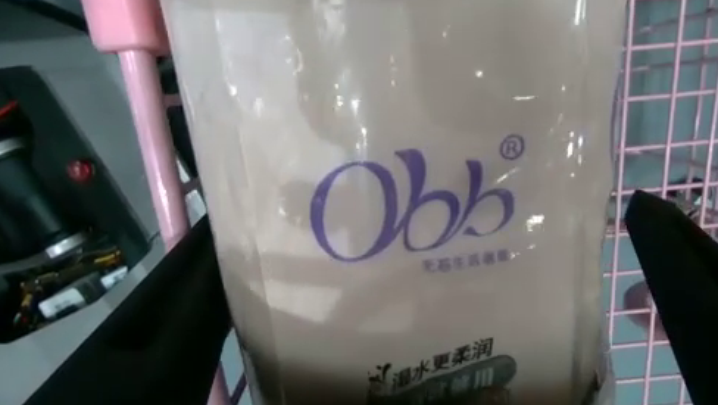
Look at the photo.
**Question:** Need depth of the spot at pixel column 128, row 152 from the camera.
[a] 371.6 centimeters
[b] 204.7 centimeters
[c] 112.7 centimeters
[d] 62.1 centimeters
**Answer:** [d] 62.1 centimeters

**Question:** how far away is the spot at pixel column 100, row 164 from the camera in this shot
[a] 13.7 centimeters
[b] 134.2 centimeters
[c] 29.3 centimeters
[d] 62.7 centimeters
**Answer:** [d] 62.7 centimeters

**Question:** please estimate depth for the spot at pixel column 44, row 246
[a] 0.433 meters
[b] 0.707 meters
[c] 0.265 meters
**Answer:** [b] 0.707 meters

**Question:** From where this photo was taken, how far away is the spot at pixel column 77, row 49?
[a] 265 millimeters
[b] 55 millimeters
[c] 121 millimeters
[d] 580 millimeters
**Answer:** [d] 580 millimeters

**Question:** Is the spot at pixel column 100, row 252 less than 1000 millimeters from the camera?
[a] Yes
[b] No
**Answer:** [a] Yes

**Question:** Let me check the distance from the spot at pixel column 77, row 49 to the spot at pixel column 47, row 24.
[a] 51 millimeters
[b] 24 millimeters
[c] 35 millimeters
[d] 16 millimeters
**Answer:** [c] 35 millimeters

